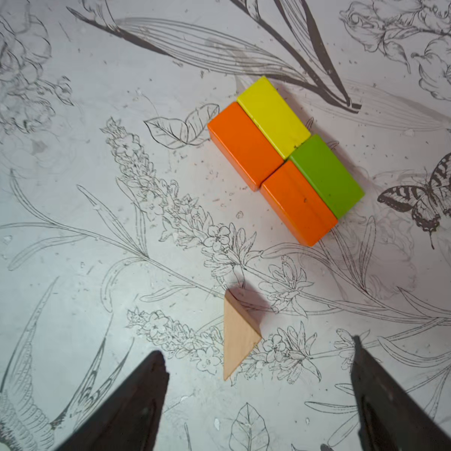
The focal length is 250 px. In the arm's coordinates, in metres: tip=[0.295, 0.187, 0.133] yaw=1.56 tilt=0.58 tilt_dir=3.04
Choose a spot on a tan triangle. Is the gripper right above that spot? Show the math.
Tan triangle: pixel (242, 335)
Where the gripper would land: (250, 301)
Gap right in the image ≈ -0.007 m
Gap up in the image ≈ -0.018 m
Image right, in the arm's axes = (cos(yaw), sin(yaw)) = (cos(1.56), sin(1.56)) = (0.011, 1.000)
Image up, in the arm's axes = (-sin(yaw), cos(yaw)) = (-1.000, 0.011)
Move = gap right * image right + gap up * image up = -0.007 * (0.011, 1.000) + (-0.018) * (-1.000, 0.011) = (0.018, -0.007) m
New position = tip + move = (0.295, 0.187) + (0.018, -0.007) = (0.313, 0.180) m
Length of the move = sqrt(0.018^2 + (-0.007)^2) = 0.019 m
Lined up (within 0.02 m)? 0.019 < 0.02, so yes
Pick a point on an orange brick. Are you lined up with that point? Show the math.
Orange brick: pixel (307, 218)
Where the gripper would land: (250, 301)
Gap right in the image ≈ 0.042 m
Gap up in the image ≈ 0.064 m
Image right, in the arm's axes = (cos(yaw), sin(yaw)) = (cos(1.56), sin(1.56)) = (0.011, 1.000)
Image up, in the arm's axes = (-sin(yaw), cos(yaw)) = (-1.000, 0.011)
Move = gap right * image right + gap up * image up = 0.042 * (0.011, 1.000) + 0.064 * (-1.000, 0.011) = (-0.064, 0.043) m
New position = tip + move = (0.295, 0.187) + (-0.064, 0.043) = (0.231, 0.230) m
Length of the move = sqrt((-0.064)^2 + 0.043^2) = 0.077 m
Lined up (within 0.02 m)? 0.077 >= 0.02, so no
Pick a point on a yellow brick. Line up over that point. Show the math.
Yellow brick: pixel (260, 100)
Where the gripper would land: (250, 301)
Gap right in the image ≈ 0.005 m
Gap up in the image ≈ 0.151 m
Image right, in the arm's axes = (cos(yaw), sin(yaw)) = (cos(1.56), sin(1.56)) = (0.011, 1.000)
Image up, in the arm's axes = (-sin(yaw), cos(yaw)) = (-1.000, 0.011)
Move = gap right * image right + gap up * image up = 0.005 * (0.011, 1.000) + 0.151 * (-1.000, 0.011) = (-0.151, 0.007) m
New position = tip + move = (0.295, 0.187) + (-0.151, 0.007) = (0.144, 0.194) m
Length of the move = sqrt((-0.151)^2 + 0.007^2) = 0.151 m
Lined up to begin with (within 0.02 m)? 0.151 >= 0.02, so no
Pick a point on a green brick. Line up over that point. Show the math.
Green brick: pixel (318, 163)
Where the gripper would land: (250, 301)
Gap right in the image ≈ 0.051 m
Gap up in the image ≈ 0.105 m
Image right, in the arm's axes = (cos(yaw), sin(yaw)) = (cos(1.56), sin(1.56)) = (0.011, 1.000)
Image up, in the arm's axes = (-sin(yaw), cos(yaw)) = (-1.000, 0.011)
Move = gap right * image right + gap up * image up = 0.051 * (0.011, 1.000) + 0.105 * (-1.000, 0.011) = (-0.104, 0.052) m
New position = tip + move = (0.295, 0.187) + (-0.104, 0.052) = (0.191, 0.239) m
Length of the move = sqrt((-0.104)^2 + 0.052^2) = 0.116 m
Lined up to begin with (within 0.02 m)? 0.116 >= 0.02, so no
